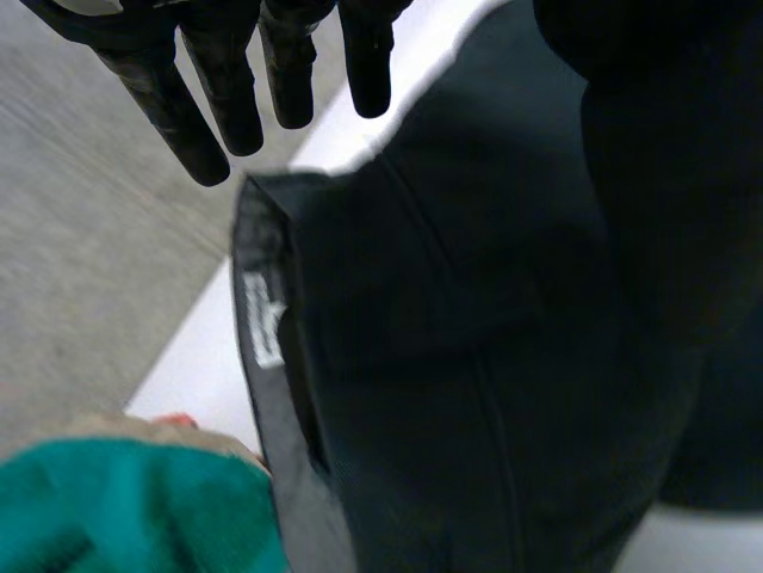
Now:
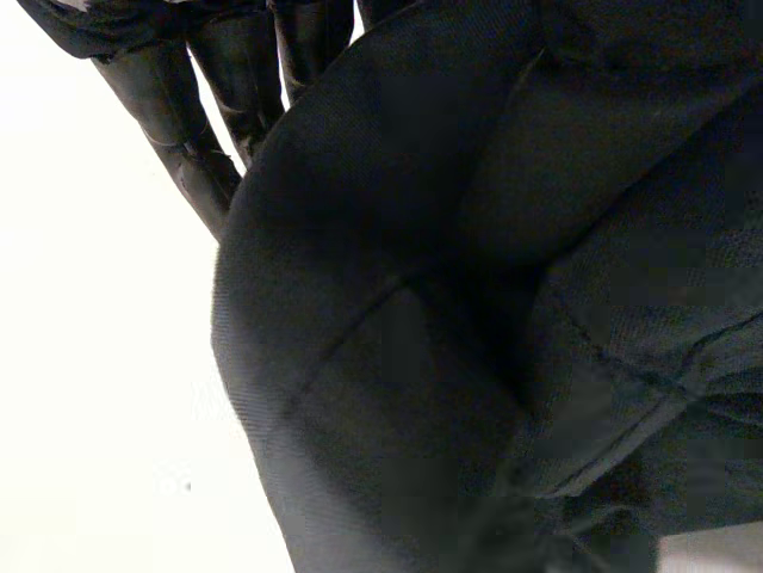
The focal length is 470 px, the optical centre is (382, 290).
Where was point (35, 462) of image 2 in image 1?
out of view
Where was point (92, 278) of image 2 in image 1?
out of view
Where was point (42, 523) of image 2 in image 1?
out of view
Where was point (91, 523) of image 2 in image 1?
out of view
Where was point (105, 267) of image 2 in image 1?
out of view
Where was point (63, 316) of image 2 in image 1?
out of view
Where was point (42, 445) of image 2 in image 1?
out of view
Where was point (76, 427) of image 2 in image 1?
out of view
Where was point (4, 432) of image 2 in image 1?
out of view
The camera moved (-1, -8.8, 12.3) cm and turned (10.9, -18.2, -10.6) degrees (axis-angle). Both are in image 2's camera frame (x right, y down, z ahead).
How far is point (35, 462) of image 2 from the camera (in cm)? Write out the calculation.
In image 1: out of view, so can't triangulate
Depth: about 44.1 cm
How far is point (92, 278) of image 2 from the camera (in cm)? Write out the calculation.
In image 1: out of view, so can't triangulate
Depth: about 46.6 cm
